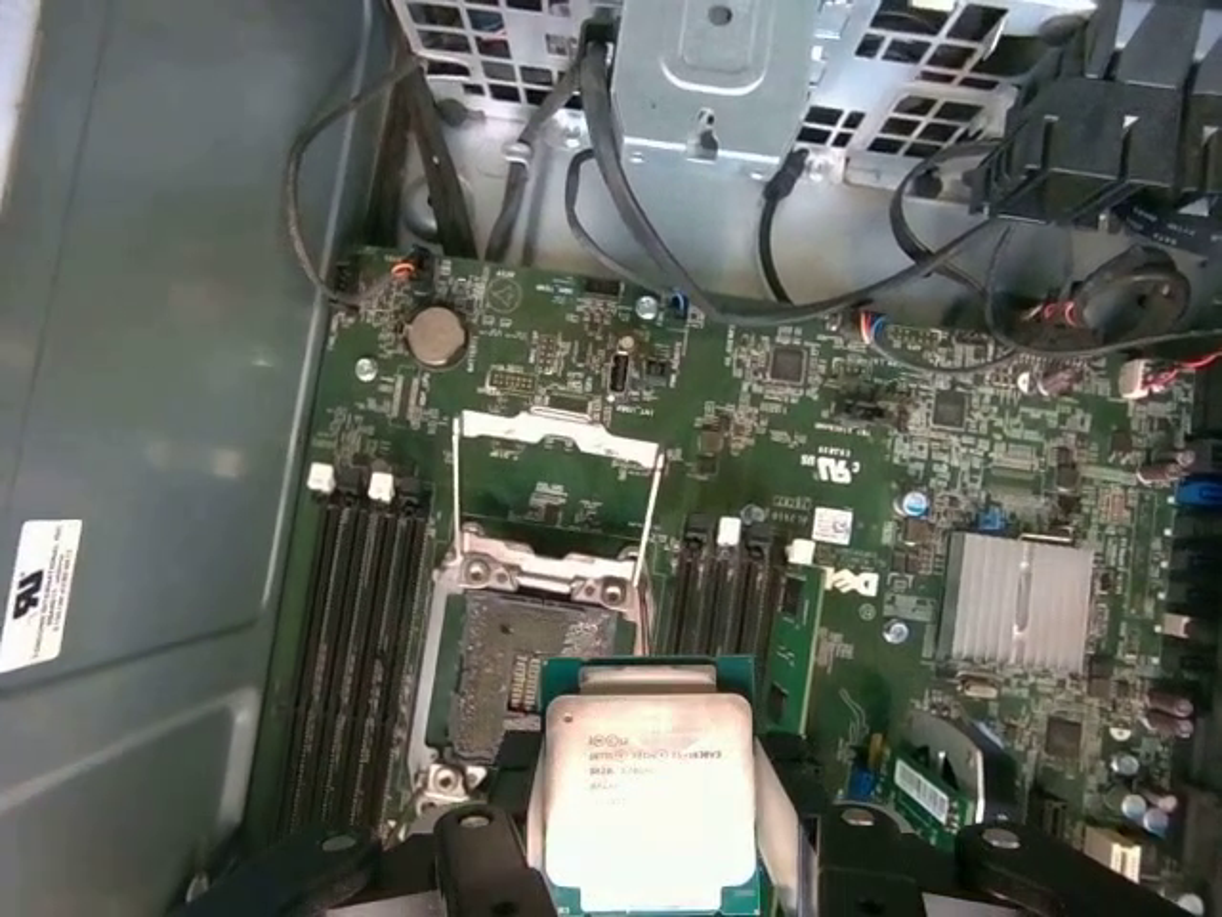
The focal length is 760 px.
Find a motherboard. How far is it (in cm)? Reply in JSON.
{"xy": [562, 467], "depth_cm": 26.4}
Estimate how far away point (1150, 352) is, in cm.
26.2
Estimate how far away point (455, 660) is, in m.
0.258
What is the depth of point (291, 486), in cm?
26.0
